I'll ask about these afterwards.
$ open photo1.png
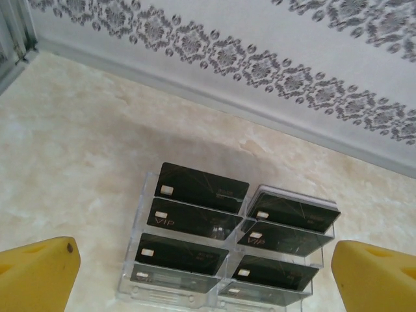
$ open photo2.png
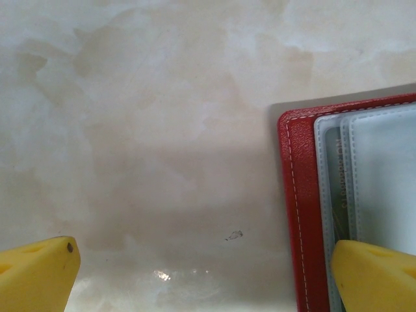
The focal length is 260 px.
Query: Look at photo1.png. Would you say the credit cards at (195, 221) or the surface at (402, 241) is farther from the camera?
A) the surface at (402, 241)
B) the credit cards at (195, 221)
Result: A
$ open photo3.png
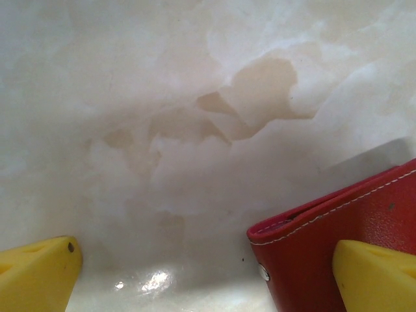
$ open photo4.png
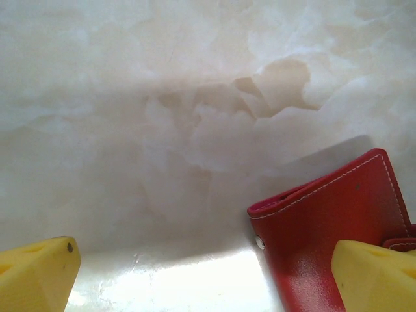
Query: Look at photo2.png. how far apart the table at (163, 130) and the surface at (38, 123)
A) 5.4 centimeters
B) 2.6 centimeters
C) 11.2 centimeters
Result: A
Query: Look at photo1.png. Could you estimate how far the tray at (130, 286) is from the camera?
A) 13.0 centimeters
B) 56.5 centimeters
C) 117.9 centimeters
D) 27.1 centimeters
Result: D
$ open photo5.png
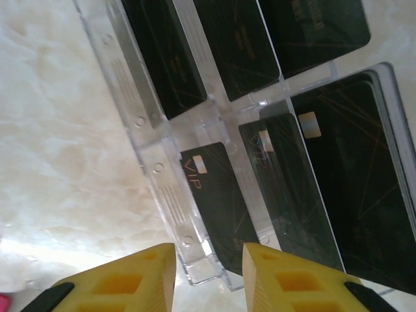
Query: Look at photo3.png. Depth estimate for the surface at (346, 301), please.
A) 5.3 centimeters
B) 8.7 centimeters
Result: B
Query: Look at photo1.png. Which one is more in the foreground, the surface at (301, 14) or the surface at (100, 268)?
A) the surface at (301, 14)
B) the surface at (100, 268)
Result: B
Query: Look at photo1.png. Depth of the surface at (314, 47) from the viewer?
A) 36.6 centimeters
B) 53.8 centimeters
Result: A
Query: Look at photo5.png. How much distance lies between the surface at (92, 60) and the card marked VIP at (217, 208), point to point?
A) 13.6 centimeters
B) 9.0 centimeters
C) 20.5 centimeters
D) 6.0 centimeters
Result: A
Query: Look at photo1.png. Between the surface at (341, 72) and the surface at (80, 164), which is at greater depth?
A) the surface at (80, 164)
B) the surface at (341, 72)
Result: B
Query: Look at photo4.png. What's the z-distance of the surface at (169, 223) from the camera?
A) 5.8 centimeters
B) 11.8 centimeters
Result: B
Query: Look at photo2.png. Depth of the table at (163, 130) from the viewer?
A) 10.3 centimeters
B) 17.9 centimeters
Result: A
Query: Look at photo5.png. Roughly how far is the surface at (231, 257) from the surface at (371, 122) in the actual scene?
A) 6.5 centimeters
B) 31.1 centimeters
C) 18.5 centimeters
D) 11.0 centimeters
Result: D
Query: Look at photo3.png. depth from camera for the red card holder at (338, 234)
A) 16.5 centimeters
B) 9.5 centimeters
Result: B
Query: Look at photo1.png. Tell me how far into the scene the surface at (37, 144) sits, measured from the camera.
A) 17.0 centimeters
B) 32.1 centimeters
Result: B
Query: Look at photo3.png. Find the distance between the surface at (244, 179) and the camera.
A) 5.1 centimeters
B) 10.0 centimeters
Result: B
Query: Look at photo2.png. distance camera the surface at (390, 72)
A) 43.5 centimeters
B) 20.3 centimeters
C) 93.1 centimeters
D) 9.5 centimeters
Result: D
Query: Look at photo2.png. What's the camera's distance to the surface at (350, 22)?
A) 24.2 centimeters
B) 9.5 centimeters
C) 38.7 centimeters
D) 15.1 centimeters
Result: B
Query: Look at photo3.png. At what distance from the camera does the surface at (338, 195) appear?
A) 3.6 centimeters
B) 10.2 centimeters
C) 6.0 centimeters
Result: B
